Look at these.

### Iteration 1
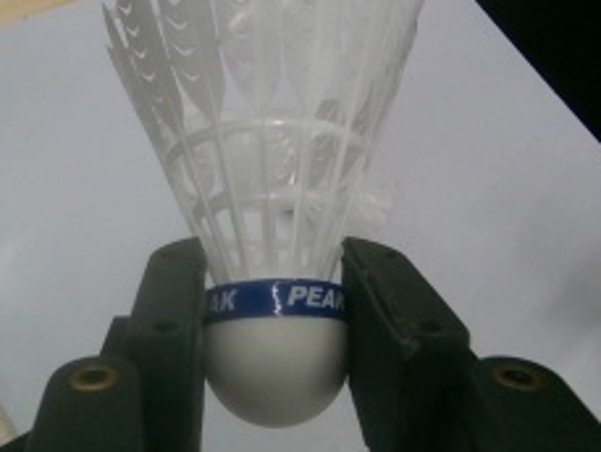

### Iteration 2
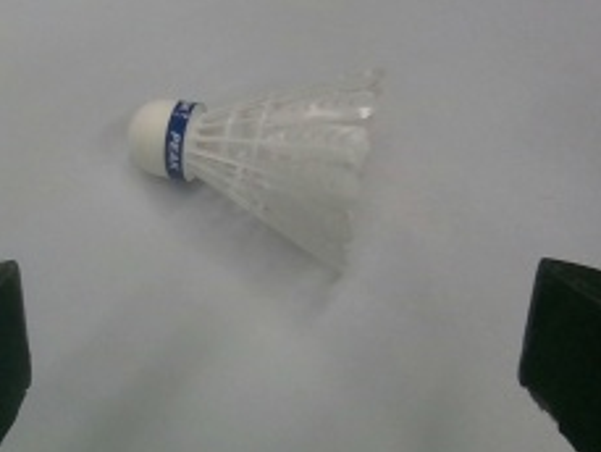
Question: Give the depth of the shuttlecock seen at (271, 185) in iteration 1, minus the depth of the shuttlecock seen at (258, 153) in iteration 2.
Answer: -83 millimeters

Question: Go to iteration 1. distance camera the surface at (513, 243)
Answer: 479 millimeters


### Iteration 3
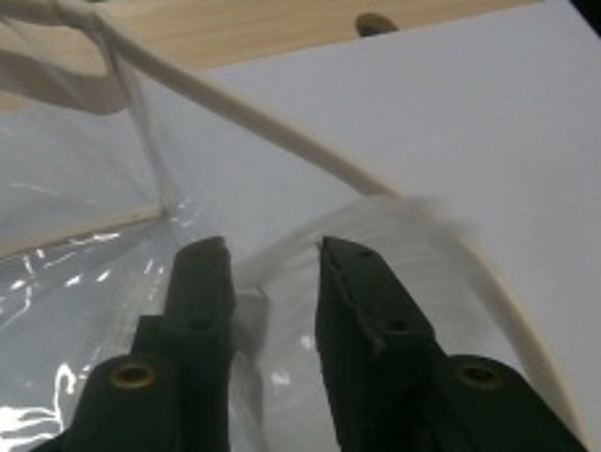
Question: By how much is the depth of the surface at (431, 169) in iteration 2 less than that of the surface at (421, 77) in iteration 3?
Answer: 292 millimeters

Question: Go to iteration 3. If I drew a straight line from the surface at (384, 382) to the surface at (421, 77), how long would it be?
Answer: 487 millimeters

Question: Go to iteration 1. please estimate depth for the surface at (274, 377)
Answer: 89 millimeters

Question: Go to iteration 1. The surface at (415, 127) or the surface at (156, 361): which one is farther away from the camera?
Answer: the surface at (415, 127)

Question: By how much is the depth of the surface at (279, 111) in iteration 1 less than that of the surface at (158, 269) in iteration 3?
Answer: 267 millimeters

